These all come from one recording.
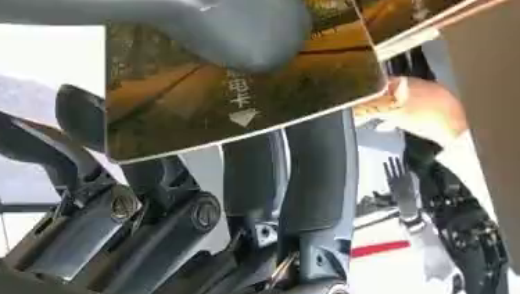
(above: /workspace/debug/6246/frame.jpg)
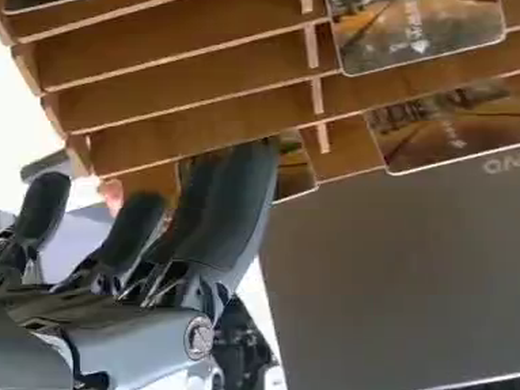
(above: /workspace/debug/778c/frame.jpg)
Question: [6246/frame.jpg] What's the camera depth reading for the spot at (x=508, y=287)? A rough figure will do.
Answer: 6 feet or so.

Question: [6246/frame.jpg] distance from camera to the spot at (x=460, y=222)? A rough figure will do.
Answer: That's 7 feet.

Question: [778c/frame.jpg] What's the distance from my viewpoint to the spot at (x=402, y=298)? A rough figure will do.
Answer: 1 foot or so.

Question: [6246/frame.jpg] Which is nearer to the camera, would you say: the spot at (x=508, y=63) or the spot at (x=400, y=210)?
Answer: It's the spot at (x=508, y=63).

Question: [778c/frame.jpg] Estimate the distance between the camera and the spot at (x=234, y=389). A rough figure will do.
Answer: Looks like 7 feet.

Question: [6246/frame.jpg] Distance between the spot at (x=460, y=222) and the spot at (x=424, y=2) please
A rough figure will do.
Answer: Around 6 feet, point to point.

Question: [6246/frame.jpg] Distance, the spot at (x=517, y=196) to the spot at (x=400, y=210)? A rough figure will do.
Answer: Straight line: 6 feet.

